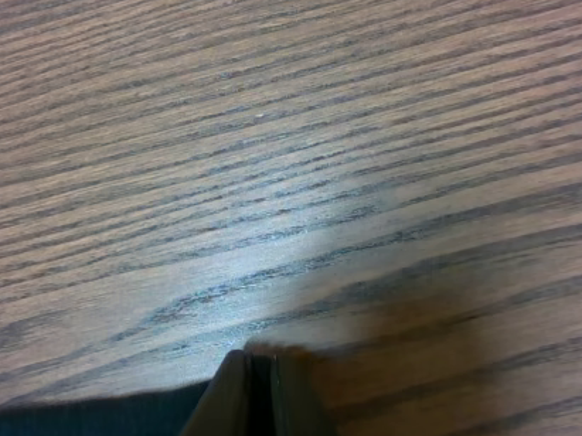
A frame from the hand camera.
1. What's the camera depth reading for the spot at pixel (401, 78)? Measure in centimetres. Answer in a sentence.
The spot at pixel (401, 78) sits about 11.1 cm away.
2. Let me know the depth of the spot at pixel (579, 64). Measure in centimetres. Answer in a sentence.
Its depth is about 10.8 cm.
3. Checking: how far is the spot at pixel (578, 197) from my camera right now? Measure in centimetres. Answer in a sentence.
The camera is 10.3 cm from the spot at pixel (578, 197).
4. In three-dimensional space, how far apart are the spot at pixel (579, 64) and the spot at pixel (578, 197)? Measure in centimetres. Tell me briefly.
Around 3.2 cm, point to point.
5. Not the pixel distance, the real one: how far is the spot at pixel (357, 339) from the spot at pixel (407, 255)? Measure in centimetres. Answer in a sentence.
I'd say 2.1 cm.
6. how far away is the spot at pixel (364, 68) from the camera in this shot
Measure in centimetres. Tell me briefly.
Depth: 11.2 cm.
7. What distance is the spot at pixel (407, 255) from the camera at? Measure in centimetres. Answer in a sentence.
It's 10.3 cm away.
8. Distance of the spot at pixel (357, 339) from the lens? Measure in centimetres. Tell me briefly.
10.0 cm, roughly.
